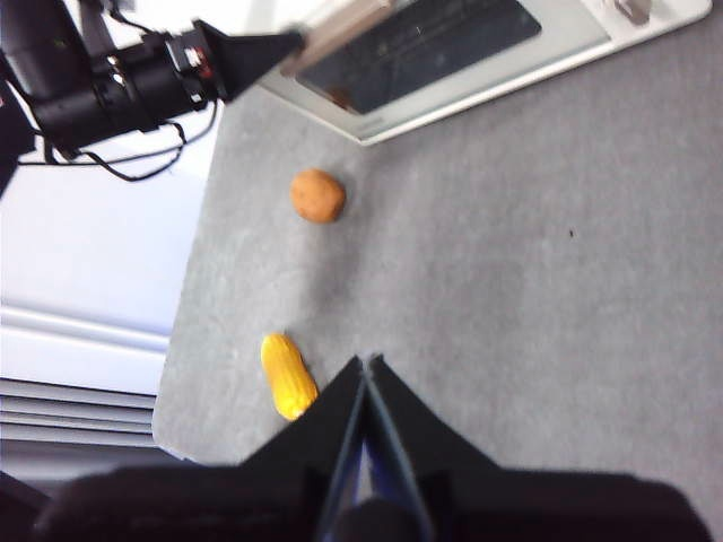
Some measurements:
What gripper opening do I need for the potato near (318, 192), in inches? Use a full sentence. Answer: The potato near (318, 192) is approximately 2.8 inches in width.
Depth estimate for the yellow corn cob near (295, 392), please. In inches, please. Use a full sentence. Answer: The yellow corn cob near (295, 392) has a depth from the camera of 22.1 inches.
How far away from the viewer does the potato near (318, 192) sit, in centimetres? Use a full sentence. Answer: The estimated depth of the potato near (318, 192) from the camera is 61.6 centimetres.
